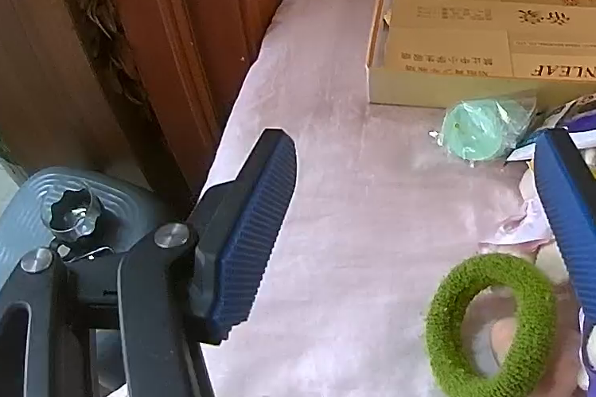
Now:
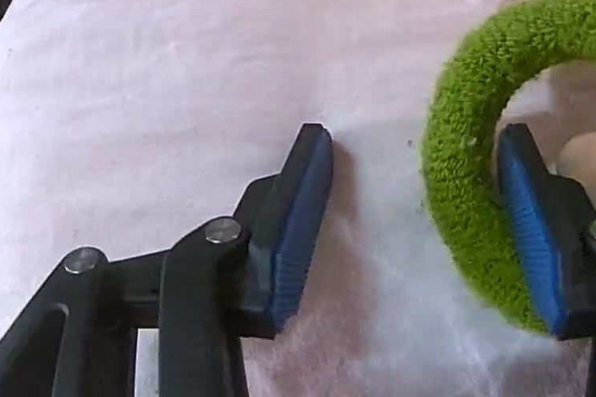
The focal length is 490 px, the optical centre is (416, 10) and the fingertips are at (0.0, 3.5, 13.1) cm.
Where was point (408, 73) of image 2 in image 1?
[425, 277]
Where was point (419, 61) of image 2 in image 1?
[433, 271]
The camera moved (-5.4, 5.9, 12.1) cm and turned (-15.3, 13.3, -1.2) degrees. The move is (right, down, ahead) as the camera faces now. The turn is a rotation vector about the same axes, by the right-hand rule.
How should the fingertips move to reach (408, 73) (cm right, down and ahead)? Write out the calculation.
In image 1: (425, 277)
Lens distortion: noticeable, but triangulation still works here
Without the rotation = (425, 277) rotated by (15.3, -13.3, 1.2) degrees = (310, 128)
Disparity in x = 310 - 408 = -98 px
Pixels from centre = 310 - 416 = -106 px
Depth = (focal length * move right - pixels from centre * move ahead) / disparity = (490 * (-5.4) - (-106) * 12.1) / (-98) = (-2646 - (-1282.6)) / (-98) = -1363.4 / (-98) = 13.9 cm
Right of the camera = (x - centre x) * depth / focal length = (408 - 416) * 13.9 / 490 = -0.2 cm
Down from the camera = (y - centre y) * depth / focal length = (73 - 10) * 13.9 / 490 = 1.8 cm
Offset = (right, down, depth) - fingertips = (-0.2, 1.8, 13.9) - (0.0, 3.5, 13.1) = (-0.2, -1.7, 0.8) cm
Between the fingers? maybe
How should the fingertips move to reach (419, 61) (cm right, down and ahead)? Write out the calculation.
In image 1: (433, 271)
Lens distortion: noticeable, but triangulation still works here
Without the rotation = (433, 271) rotated by (15.3, -13.3, 1.2) degrees = (317, 123)
Disparity in x = 317 - 419 = -102 px
Pixels from centre = 317 - 416 = -99 px
Depth = (focal length * move right - pixels from centre * move ahead) / disparity = (490 * (-5.4) - (-99) * 12.1) / (-102) = (-2646 - (-1197.9)) / (-102) = -1448.1 / (-102) = 14.2 cm
Right of the camera = (x - centre x) * depth / focal length = (419 - 416) * 14.2 / 490 = 0.1 cm
Down from the camera = (y - centre y) * depth / focal length = (61 - 10) * 14.2 / 490 = 1.5 cm
Offset = (right, down, depth) - fingertips = (0.1, 1.5, 14.2) - (0.0, 3.5, 13.1) = (0.1, -2.0, 1.1) cm
Between the fingers? no
